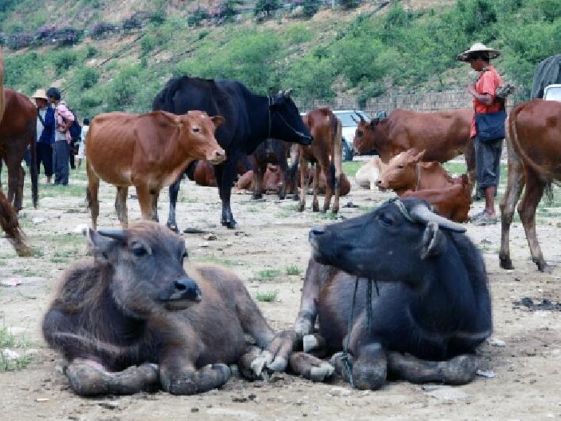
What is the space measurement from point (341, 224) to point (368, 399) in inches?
39.3

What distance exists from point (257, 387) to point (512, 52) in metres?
39.2

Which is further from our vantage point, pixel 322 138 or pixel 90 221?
pixel 322 138

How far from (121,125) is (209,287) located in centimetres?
626

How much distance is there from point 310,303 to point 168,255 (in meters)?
1.49

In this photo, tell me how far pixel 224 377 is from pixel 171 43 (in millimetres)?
71072

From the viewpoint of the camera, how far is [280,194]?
65.0 ft

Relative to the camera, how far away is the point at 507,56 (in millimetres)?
43882

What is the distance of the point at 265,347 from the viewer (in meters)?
6.23

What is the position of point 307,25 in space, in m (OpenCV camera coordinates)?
(1.74, -11.80, 66.87)

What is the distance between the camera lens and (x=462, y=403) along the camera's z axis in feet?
17.1

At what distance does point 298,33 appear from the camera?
209ft

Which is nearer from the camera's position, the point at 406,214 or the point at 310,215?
the point at 406,214

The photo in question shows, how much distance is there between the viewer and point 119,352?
17.9 feet

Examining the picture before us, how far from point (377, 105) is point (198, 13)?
3704cm

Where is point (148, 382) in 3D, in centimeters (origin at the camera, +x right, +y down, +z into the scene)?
(-67, 88, 532)

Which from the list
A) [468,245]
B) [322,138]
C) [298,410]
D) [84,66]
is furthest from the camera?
[84,66]

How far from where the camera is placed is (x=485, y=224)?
1390cm

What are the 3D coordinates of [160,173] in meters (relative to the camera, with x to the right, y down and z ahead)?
(-1.36, -0.41, 11.78)

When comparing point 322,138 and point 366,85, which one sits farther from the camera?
point 366,85

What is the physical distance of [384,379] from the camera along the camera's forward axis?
5.49 meters

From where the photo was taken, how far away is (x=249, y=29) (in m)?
70.2

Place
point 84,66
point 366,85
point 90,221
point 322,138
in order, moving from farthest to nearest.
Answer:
1. point 84,66
2. point 366,85
3. point 322,138
4. point 90,221
